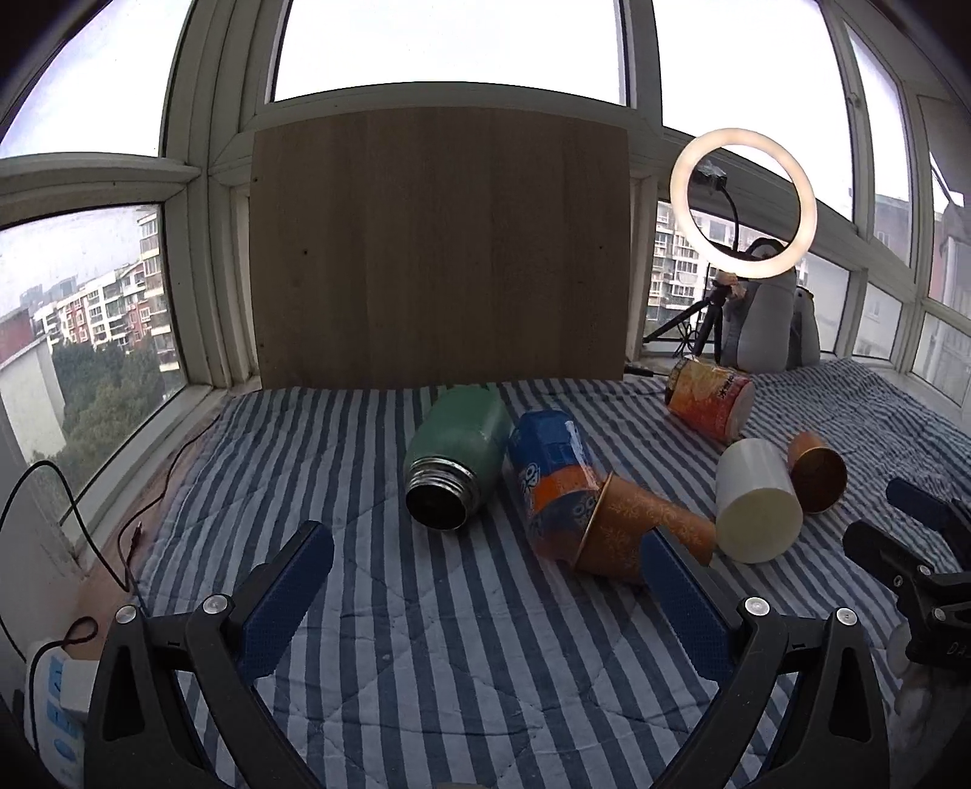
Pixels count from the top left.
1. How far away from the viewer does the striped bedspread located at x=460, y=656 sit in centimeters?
17.9 centimetres
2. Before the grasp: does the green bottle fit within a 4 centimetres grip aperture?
No
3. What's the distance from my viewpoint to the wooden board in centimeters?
44.6 centimetres
